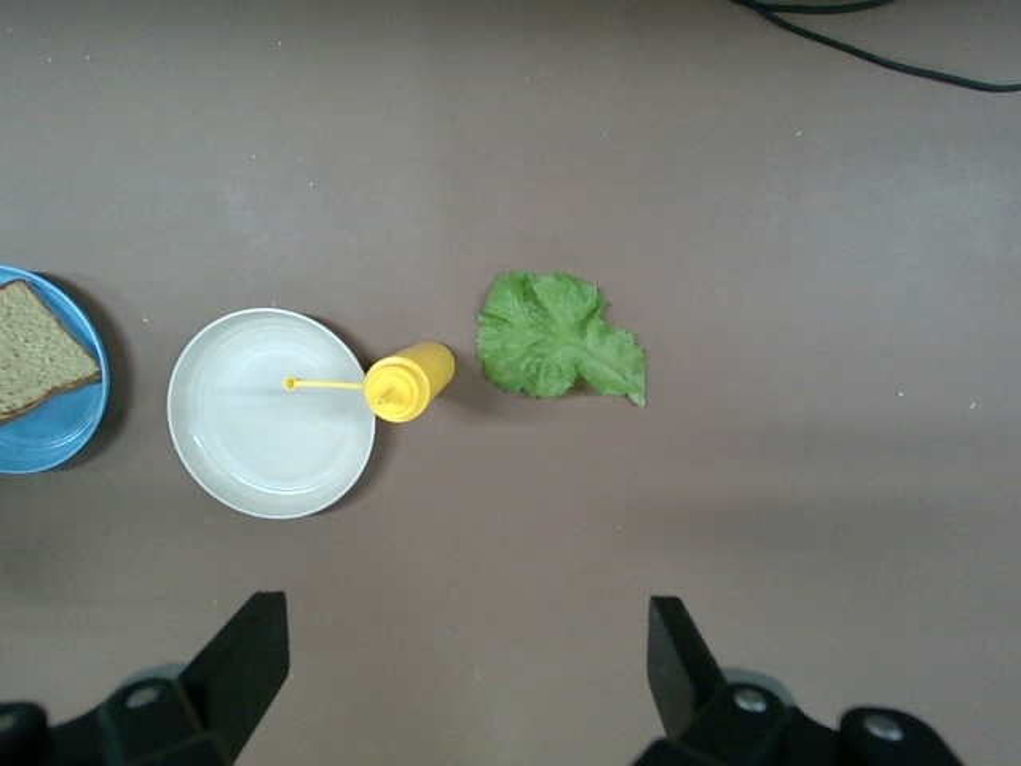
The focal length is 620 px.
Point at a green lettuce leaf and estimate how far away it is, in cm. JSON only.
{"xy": [544, 334], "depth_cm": 55.4}
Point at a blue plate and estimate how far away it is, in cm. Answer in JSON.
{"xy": [43, 438], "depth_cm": 59.4}
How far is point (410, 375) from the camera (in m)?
0.427
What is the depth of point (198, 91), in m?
0.553
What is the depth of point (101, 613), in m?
0.636
